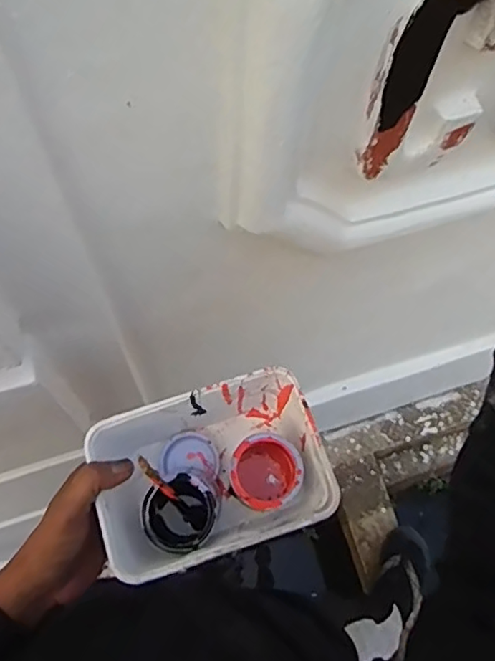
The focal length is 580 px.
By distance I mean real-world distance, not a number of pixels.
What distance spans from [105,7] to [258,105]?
0.10m

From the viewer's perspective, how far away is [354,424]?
1450mm

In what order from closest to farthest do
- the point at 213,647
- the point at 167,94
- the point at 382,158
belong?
the point at 167,94 → the point at 213,647 → the point at 382,158

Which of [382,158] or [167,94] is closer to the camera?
[167,94]

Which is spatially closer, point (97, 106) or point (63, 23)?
point (63, 23)

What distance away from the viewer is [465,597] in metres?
0.37

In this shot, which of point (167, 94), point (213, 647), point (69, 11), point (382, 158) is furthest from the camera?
point (382, 158)

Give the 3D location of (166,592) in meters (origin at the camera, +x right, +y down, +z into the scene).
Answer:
(-0.060, 0.192, 0.432)

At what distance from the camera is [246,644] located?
0.41 metres

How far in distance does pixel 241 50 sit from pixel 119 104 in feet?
0.27

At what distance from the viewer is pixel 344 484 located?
1387 millimetres

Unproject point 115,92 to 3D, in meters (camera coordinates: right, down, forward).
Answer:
(-0.079, -0.142, 0.335)

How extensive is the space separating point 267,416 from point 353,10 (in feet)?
1.08

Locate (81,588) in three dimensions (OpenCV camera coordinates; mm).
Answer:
(-131, 202, 458)

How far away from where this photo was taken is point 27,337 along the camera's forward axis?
527 millimetres

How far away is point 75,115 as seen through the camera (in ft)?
1.10

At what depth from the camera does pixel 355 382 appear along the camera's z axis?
112.4 cm

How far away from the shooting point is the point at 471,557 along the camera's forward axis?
1.236ft

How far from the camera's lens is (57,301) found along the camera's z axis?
0.51 m

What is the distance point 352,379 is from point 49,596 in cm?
76.0

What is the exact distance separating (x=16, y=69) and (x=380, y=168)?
11.64 inches

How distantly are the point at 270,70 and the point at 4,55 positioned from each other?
143 mm

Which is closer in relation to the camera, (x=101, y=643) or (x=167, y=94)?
(x=167, y=94)
